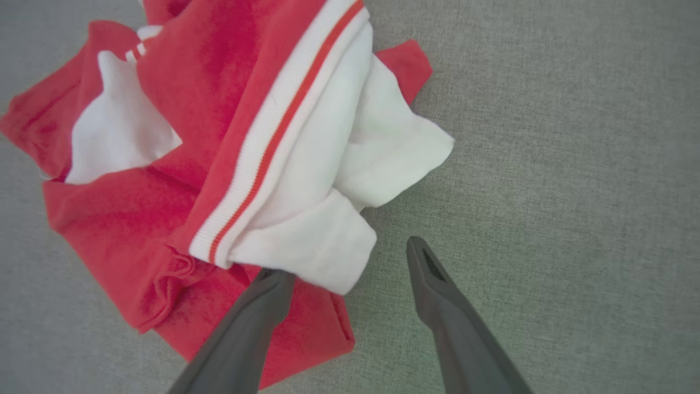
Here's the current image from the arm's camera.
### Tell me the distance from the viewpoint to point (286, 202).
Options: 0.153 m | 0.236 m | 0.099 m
0.099 m

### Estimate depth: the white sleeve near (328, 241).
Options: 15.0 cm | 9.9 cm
9.9 cm

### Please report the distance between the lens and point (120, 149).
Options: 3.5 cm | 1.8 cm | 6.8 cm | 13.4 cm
13.4 cm

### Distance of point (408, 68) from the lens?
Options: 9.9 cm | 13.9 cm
13.9 cm

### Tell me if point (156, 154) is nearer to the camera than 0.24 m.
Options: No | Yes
Yes

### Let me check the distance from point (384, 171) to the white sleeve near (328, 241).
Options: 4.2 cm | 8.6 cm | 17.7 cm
4.2 cm

